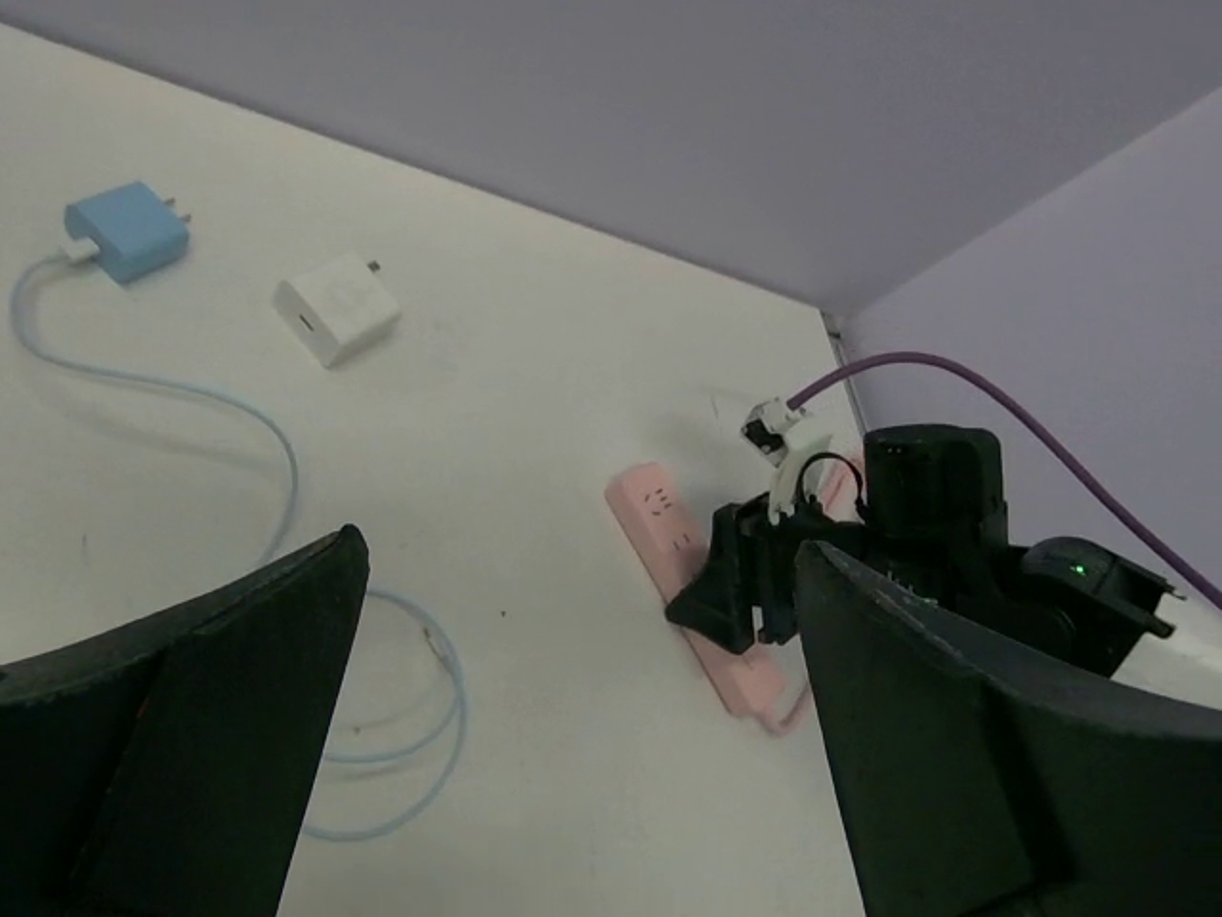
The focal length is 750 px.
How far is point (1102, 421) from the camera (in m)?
0.737
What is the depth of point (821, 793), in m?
0.600
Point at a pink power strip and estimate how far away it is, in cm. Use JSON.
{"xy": [642, 497], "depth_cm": 57.9}
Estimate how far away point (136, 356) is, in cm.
40.3
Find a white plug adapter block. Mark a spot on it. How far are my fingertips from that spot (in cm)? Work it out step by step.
Where the fingertips would meet: pixel (578, 552), depth ≈ 14.9 cm
White plug adapter block: pixel (337, 306), depth ≈ 45.8 cm
Forward = object depth - fingertip depth = 45.8 - 14.9 = 30.9 cm
Right of the fingertips ≈ -16.1 cm
Down from the fingertips ≈ -11.4 cm
Distance = √(forward² + right² + down²) = √(30.9² + (-16.1)² + (-11.4)²) = 36.7 cm
